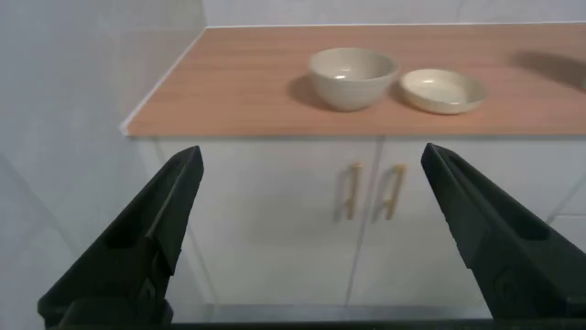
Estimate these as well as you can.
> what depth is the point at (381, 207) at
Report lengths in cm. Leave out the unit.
62.8
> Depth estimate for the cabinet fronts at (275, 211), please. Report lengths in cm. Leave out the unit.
64.4
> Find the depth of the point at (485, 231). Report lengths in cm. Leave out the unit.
8.4
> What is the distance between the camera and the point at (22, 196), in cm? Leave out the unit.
32.0
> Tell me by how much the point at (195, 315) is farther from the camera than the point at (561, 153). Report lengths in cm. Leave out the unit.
30.0
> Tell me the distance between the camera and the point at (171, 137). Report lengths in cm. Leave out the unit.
50.8
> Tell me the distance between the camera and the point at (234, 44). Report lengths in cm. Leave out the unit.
79.4
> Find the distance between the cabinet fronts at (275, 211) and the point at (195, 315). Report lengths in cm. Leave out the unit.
43.0
